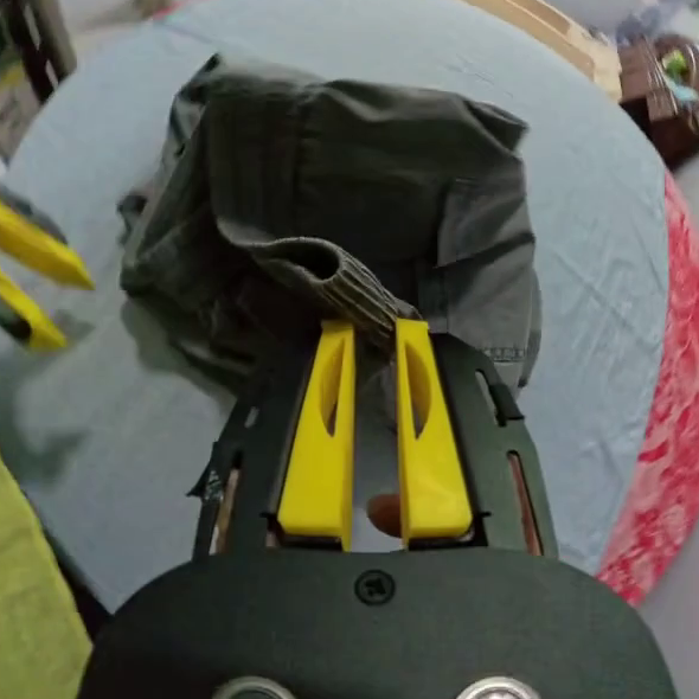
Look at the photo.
* **farther from lens, pixel <122, 411> or pixel <510, 55>:** pixel <510, 55>
* **farther from lens, pixel <194, 263> or pixel <653, 236>:** pixel <653, 236>
* **farther from lens, pixel <140, 491> or pixel <226, 126>:** pixel <140, 491>
* **pixel <363, 45> distance from lens:** 65.0 centimetres
